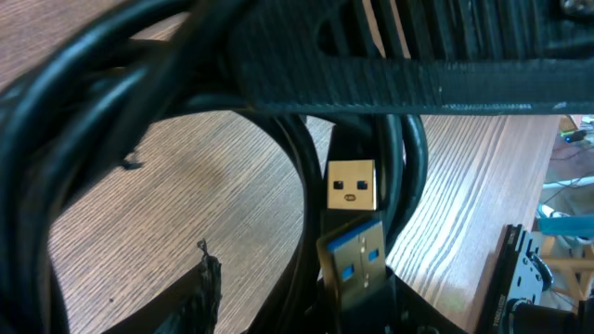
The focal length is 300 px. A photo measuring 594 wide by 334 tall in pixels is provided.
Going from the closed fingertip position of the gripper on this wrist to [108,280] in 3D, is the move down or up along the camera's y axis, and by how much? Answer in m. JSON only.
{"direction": "down", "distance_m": 0.046}

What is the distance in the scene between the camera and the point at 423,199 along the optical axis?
0.38m

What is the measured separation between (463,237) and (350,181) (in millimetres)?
402

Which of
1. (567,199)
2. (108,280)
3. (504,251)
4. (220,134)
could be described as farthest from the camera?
(567,199)

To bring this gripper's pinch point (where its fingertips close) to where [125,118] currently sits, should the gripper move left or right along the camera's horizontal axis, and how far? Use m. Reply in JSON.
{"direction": "left", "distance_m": 0.030}

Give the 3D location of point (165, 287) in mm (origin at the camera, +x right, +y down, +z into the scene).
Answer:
(-100, 91, 227)

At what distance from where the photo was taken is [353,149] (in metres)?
0.08

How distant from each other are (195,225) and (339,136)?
0.20m

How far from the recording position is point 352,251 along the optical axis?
0.07 metres

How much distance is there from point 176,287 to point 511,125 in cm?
62.6

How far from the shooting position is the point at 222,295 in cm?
24.5

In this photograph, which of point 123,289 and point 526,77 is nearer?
point 526,77

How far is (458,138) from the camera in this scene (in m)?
0.45

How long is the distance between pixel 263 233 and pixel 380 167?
209mm

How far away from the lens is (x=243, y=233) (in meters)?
0.26

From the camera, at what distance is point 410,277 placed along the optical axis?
1.144 feet

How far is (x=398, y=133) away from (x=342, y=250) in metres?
0.03

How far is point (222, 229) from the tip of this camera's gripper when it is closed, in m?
0.17

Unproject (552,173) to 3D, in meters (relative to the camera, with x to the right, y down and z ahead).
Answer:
(1.739, 0.042, 2.029)

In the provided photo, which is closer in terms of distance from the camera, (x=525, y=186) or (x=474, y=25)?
(x=474, y=25)

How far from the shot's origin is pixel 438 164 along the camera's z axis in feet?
1.35

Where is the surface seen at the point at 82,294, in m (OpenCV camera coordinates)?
(-0.147, 0.086, 0.203)

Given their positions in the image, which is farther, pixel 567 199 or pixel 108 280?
pixel 567 199

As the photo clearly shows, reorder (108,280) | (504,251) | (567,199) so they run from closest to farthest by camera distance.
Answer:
1. (108,280)
2. (504,251)
3. (567,199)

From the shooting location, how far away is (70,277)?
0.20 metres

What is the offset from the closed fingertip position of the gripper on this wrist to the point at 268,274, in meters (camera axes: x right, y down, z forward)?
(-0.025, 0.061, 0.172)
